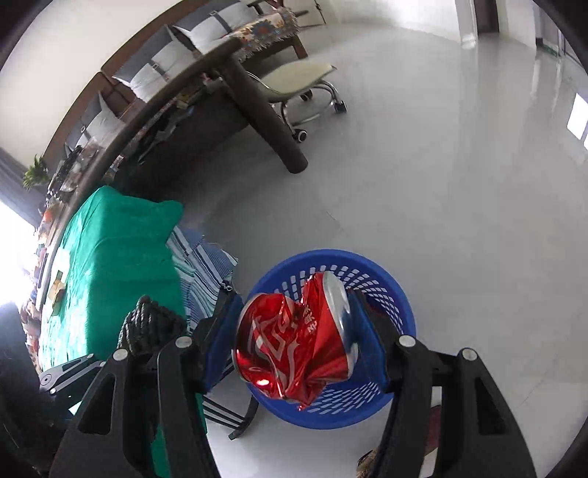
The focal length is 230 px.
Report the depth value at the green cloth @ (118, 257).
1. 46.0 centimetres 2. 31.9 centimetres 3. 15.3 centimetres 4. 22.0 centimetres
4
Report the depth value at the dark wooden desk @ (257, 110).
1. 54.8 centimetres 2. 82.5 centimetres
1
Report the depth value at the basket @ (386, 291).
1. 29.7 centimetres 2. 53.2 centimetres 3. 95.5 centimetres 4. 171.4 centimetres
1
